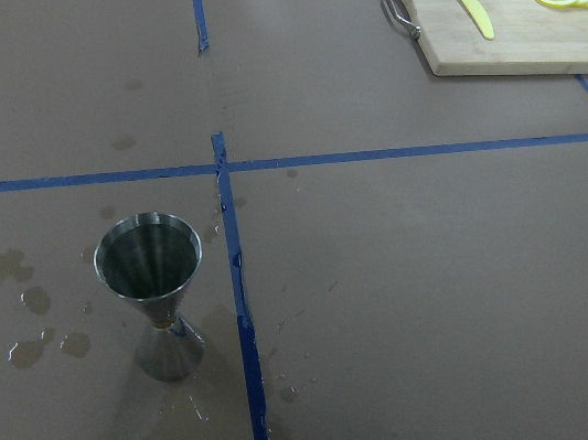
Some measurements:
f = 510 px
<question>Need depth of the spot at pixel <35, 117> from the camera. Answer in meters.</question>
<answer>approximately 0.440 m</answer>
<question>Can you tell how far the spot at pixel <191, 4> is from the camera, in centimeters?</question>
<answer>approximately 55.4 cm</answer>
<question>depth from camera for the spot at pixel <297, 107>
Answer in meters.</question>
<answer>approximately 0.477 m</answer>
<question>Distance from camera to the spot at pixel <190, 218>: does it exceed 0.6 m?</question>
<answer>no</answer>
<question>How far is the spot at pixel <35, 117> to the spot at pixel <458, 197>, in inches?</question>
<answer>approximately 14.3 in</answer>
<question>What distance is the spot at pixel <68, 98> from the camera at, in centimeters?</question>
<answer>approximately 45.5 cm</answer>
